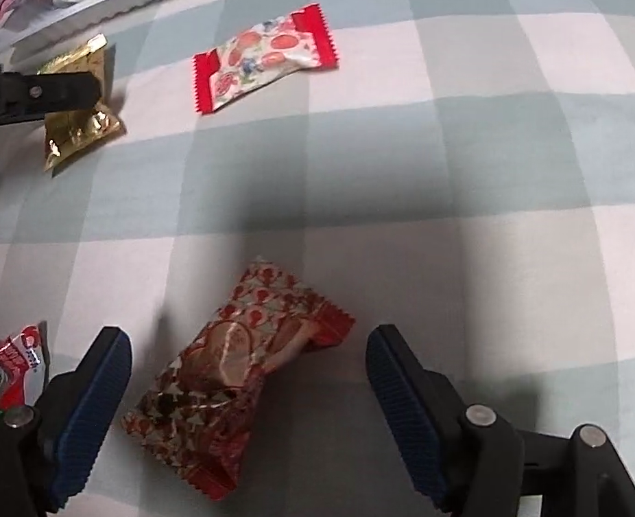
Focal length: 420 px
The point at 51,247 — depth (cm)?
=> Around 17.8 cm.
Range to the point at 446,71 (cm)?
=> Around 16.6 cm.
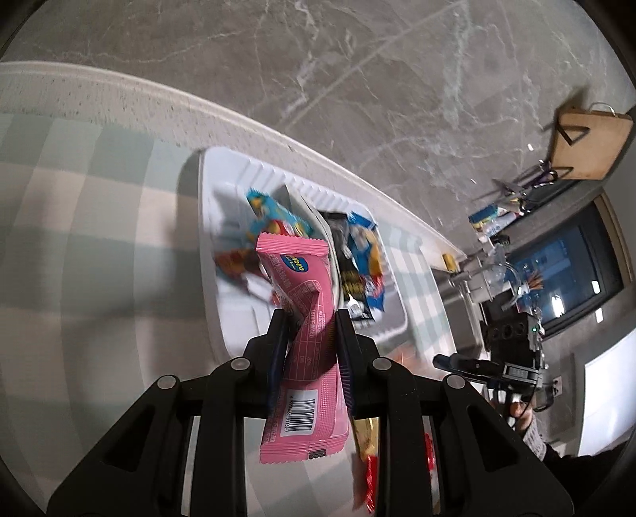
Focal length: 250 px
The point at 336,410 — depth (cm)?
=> Around 9.8 cm.
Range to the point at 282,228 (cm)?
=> Around 19.4 cm.
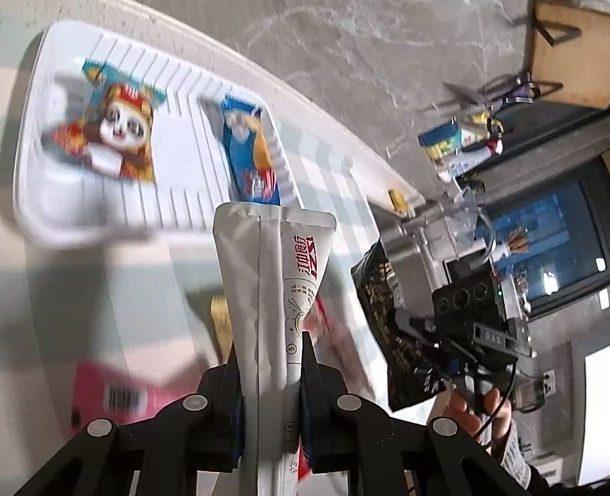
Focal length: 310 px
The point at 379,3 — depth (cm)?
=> Around 27.8 cm.
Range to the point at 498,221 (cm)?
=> Around 181.8 cm.
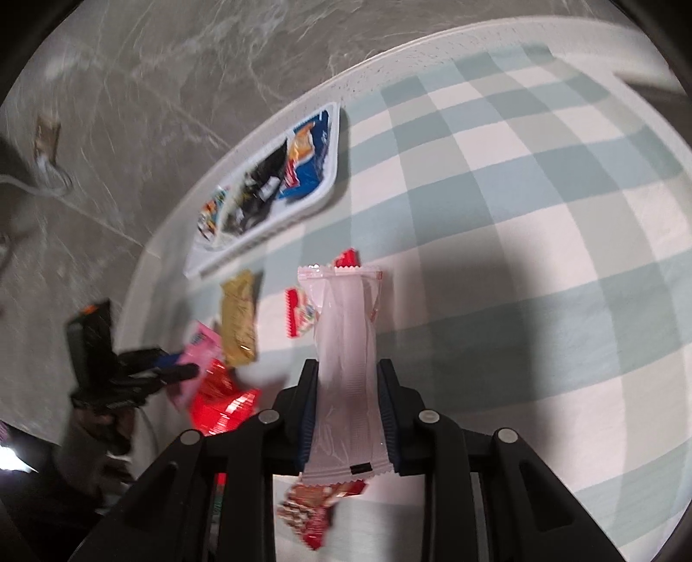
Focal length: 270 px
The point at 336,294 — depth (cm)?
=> Around 12.9 cm.
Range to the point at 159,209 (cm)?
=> Around 48.6 cm.
